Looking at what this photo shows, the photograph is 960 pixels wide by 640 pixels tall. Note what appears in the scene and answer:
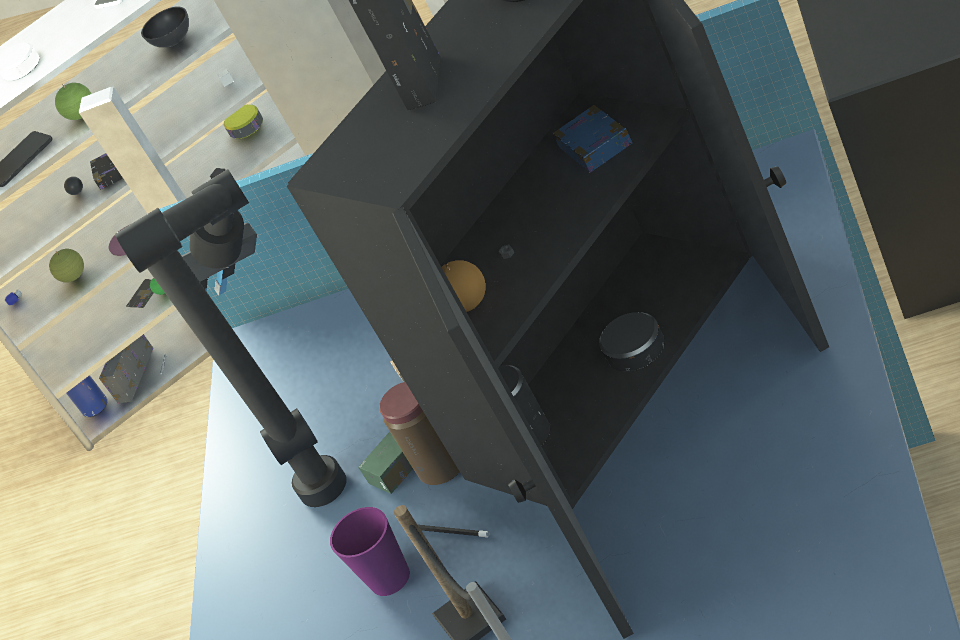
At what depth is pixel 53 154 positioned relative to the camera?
13.136ft

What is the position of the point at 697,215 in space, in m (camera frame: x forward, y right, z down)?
(2.730, 0.304, -0.146)

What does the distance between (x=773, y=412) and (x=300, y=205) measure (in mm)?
673

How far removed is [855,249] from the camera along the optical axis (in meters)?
3.12

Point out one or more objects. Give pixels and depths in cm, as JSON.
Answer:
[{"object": "jar", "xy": [416, 436], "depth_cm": 258.7}, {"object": "pencil", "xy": [454, 530], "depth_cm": 257.6}]

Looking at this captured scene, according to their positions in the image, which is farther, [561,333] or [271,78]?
[271,78]

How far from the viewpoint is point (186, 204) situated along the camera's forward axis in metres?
2.47

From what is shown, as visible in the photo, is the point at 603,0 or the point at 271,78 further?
the point at 271,78

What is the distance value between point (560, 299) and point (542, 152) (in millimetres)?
229

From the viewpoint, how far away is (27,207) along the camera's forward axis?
4208 millimetres

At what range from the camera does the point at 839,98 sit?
3.31 metres

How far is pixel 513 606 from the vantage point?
245.4 cm

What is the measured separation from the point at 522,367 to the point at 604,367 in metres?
0.11

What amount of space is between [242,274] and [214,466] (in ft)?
1.21

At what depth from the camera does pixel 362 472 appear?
8.839 ft

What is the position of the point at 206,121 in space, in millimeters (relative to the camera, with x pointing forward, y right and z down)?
(4170, -584, -424)

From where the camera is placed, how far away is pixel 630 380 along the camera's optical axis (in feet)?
8.66

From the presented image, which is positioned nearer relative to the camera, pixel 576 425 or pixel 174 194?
pixel 576 425
